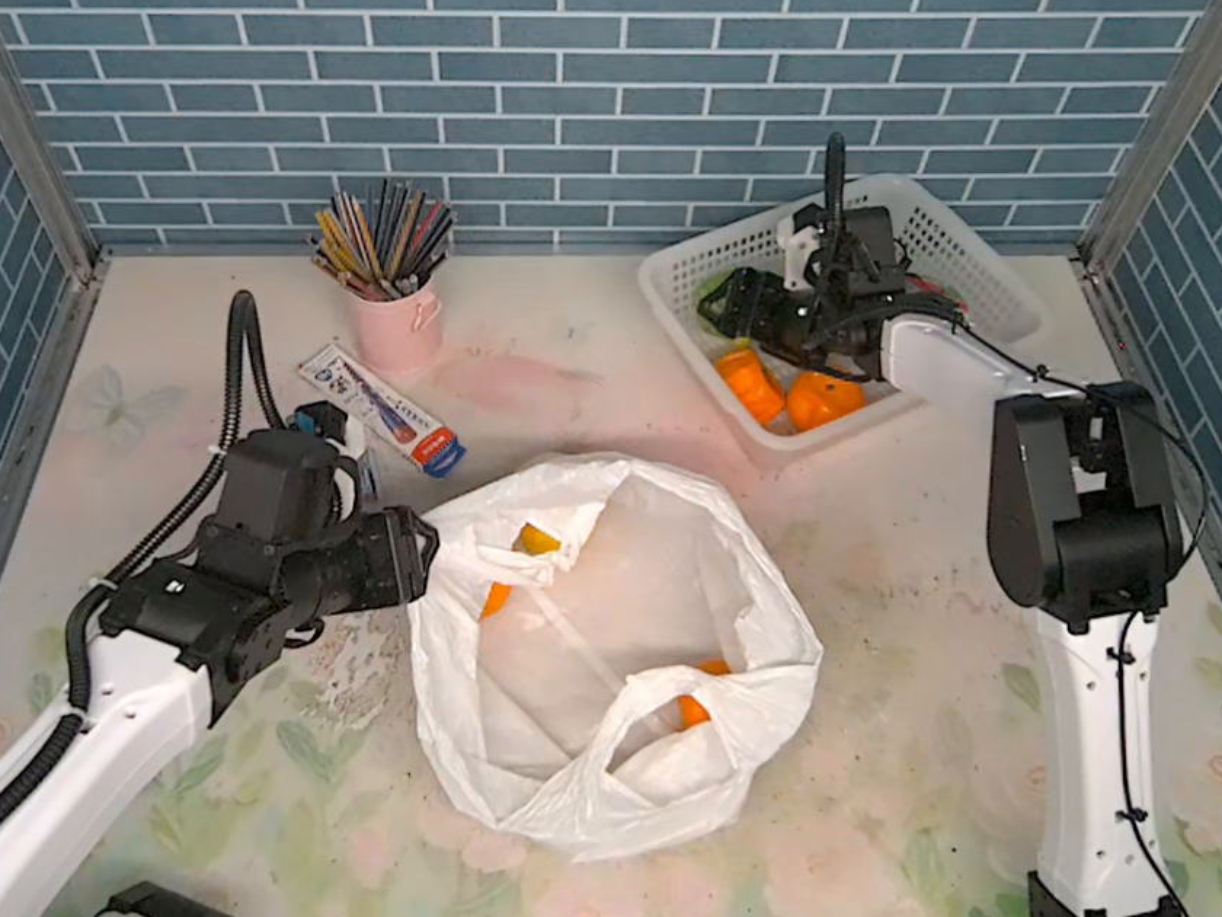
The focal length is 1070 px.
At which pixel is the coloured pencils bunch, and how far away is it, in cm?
(389, 239), 107.2 cm
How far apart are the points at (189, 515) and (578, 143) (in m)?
0.657
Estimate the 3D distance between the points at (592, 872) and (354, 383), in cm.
51.5
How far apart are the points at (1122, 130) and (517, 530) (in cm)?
80.0
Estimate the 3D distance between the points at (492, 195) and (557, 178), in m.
0.082
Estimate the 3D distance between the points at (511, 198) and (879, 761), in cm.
68.4
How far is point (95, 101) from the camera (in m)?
1.114
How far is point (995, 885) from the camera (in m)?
0.817
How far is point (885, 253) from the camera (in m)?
0.891
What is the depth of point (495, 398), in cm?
111.0
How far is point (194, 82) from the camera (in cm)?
109.9
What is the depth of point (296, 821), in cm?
84.1
